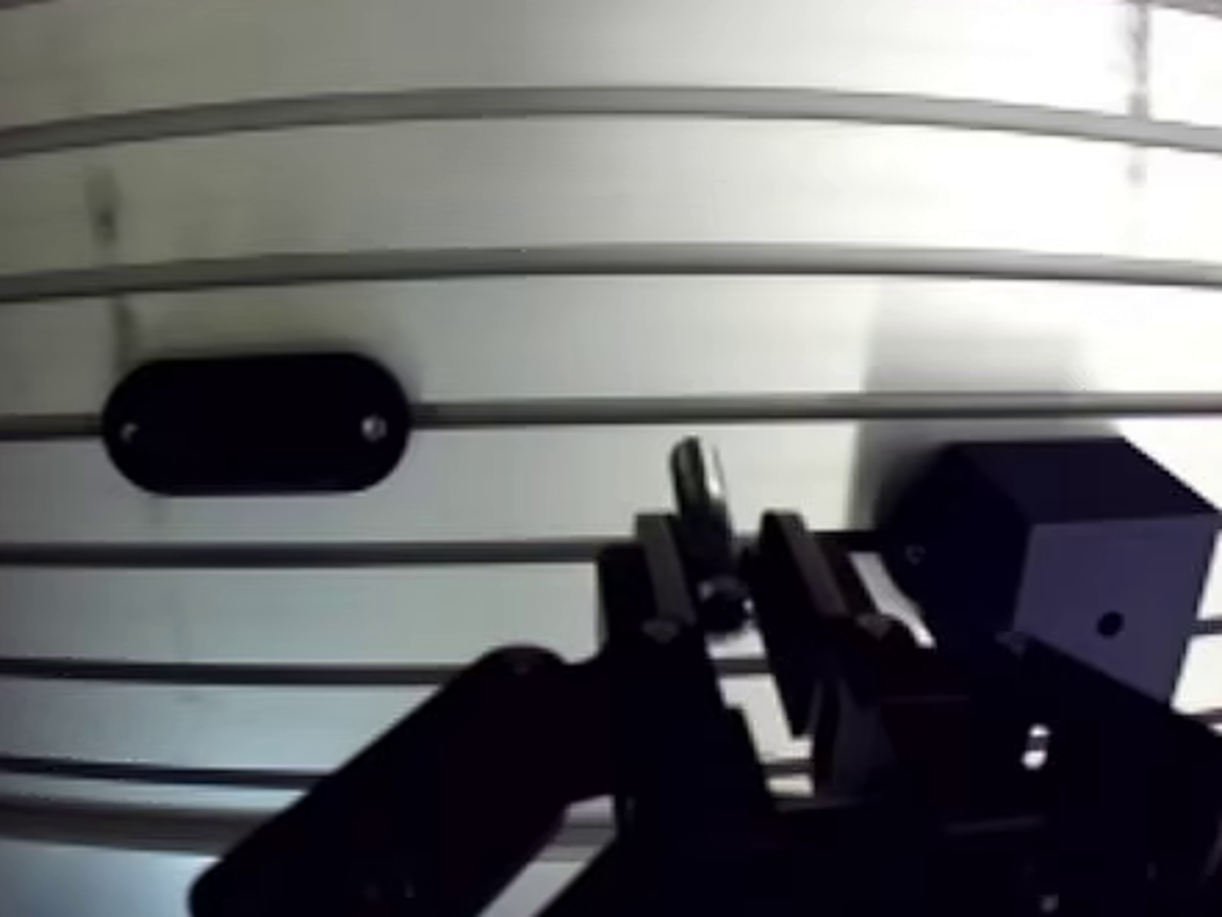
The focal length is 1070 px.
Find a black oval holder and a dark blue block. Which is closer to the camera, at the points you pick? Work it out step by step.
Black oval holder: pixel (253, 422), depth ≈ 32.9 cm
Dark blue block: pixel (1054, 574), depth ≈ 29.1 cm
Depths: 29.1 < 32.9
Answer: dark blue block
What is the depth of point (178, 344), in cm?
33.6
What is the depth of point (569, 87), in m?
0.31
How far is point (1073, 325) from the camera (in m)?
0.34
